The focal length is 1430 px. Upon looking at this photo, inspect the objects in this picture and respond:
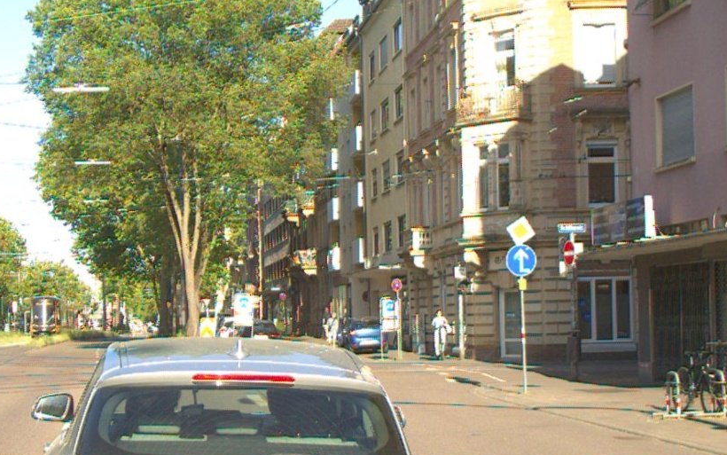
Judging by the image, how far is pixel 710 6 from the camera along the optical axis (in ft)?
99.5

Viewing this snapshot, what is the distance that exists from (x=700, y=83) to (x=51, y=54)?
3915 centimetres

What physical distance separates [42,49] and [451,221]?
21.5 m

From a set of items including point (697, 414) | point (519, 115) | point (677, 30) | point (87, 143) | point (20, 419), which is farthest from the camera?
point (87, 143)

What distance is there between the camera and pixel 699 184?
30.9m

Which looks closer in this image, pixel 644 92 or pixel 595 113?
pixel 644 92

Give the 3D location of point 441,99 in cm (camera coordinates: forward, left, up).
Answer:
(5699, -300, 473)

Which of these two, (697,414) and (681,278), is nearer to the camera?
(697,414)

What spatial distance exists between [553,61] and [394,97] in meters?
17.9

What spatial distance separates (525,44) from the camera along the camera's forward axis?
162 feet

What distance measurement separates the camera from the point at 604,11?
4951 cm

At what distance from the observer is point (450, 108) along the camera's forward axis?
175 ft

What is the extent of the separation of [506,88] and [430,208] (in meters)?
10.2

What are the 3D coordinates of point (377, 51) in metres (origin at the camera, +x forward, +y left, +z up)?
(70.67, -0.61, 8.11)

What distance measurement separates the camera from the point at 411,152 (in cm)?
6227

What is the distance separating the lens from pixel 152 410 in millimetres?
5221

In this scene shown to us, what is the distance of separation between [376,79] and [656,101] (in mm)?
38524

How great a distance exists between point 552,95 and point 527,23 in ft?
8.09

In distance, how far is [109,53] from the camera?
197 feet

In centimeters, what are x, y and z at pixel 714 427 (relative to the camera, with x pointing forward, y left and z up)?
(2010, -476, -263)

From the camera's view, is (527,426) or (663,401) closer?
(527,426)

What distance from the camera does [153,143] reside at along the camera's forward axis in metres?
68.1

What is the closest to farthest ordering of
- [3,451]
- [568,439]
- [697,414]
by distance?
1. [3,451]
2. [568,439]
3. [697,414]
